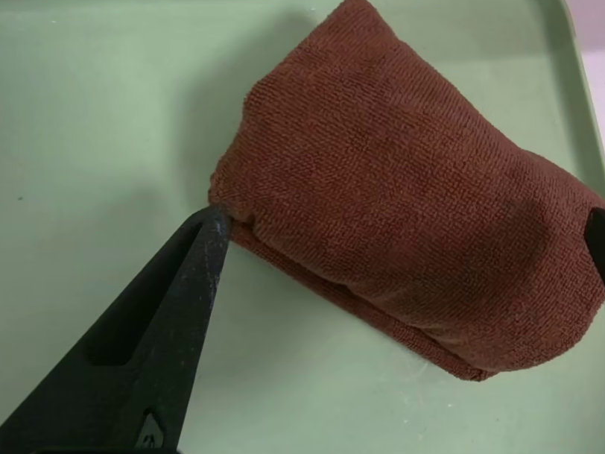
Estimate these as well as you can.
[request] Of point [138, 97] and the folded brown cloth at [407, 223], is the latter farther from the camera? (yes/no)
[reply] no
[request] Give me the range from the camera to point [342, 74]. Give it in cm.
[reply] Estimated at 13.6 cm.
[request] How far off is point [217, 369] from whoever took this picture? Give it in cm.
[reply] 17.5 cm from the camera.
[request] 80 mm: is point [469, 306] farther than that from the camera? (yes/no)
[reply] yes
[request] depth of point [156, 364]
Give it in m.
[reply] Approximately 0.081 m.
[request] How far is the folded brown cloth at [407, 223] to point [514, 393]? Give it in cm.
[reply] I'd say 11.0 cm.
